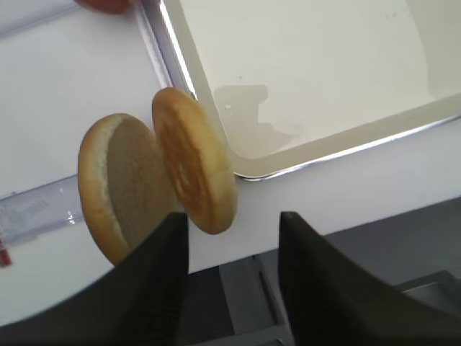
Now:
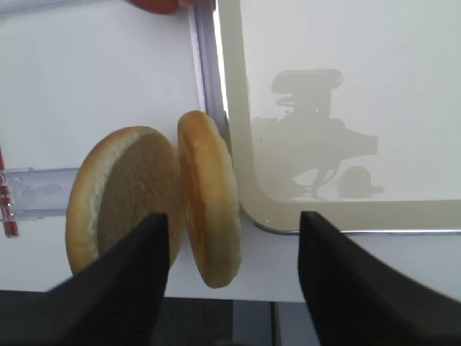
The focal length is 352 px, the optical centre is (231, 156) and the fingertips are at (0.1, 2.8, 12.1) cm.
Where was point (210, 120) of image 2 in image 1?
[181, 91]
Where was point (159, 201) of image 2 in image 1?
[150, 177]
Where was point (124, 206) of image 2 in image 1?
[124, 179]
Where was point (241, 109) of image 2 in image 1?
[202, 83]
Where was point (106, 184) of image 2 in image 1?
[107, 157]
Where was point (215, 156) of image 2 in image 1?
[196, 110]
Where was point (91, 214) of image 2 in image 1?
[101, 182]
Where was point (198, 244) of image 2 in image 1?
[199, 199]
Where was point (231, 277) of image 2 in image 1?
[232, 218]
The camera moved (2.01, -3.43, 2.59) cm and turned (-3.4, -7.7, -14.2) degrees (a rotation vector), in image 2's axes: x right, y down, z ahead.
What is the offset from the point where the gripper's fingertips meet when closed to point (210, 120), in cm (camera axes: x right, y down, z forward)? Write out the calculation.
Same point in image 1: (181, 91)
Lens distortion: small
Without the rotation = (181, 91) rotated by (3.4, 7.7, 14.2) degrees = (248, 65)
Parallax in y = 65 - 120 = -55 px
Pixels from centre = 65 - 156 = -91 px
Depth = (focal length · move down - pixels from centre · move ahead) / parallax = (352 · (-3.43) - (-91) · 2.59) / (-55) = (-1207.36 - (-235.69)) / (-55) = -971.67 / (-55) = 17.7 cm
Right of the camera = (x - centre x) · depth / focal length = (210 - 231) · 17.7 / 352 = -1.1 cm
Down from the camera = (y - centre y) · depth / focal length = (120 - 156) · 17.7 / 352 = -1.8 cm
Offset = (right, down, depth) - fingertips = (-1.1, -1.8, 17.7) - (0.1, 2.8, 12.1) = (-1.2, -4.6, 5.6) cm
Is that point where the fingertips would close? no
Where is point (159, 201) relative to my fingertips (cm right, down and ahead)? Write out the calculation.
Same point in image 1: (150, 177)
Lens distortion: small
Without the rotation = (150, 177) rotated by (3.4, 7.7, 14.2) degrees = (198, 142)
Parallax in y = 142 - 201 = -59 px
Pixels from centre = 142 - 156 = -14 px
Depth = (focal length · move down - pixels from centre · move ahead) / parallax = (352 · (-3.43) - (-14) · 2.59) / (-59) = (-1207.36 - (-36.26)) / (-59) = -1171.1 / (-59) = 19.8 cm
Right of the camera = (x - centre x) · depth / focal length = (159 - 231) · 19.8 / 352 = -4.1 cm
Down from the camera = (y - centre y) · depth / focal length = (201 - 156) · 19.8 / 352 = 2.5 cm
Offset = (right, down, depth) - fingertips = (-4.1, 2.5, 19.8) - (0.1, 2.8, 12.1) = (-4.2, -0.3, 7.7) cm
Is that point where the fingertips would close? no
